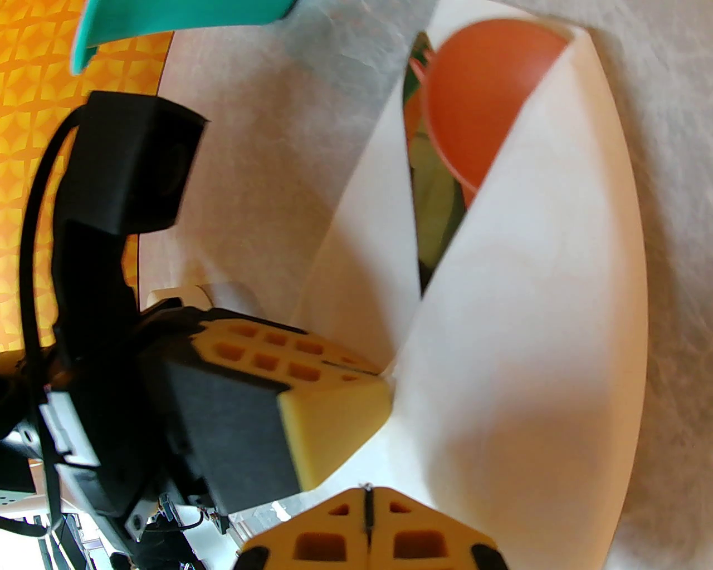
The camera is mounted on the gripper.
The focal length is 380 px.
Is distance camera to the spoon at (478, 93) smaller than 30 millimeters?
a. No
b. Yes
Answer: a
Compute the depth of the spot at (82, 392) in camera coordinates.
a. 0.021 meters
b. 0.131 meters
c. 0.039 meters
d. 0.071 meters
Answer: d
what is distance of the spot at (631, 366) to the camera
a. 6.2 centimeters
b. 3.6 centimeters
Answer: a
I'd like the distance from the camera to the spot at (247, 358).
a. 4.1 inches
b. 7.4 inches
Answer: a
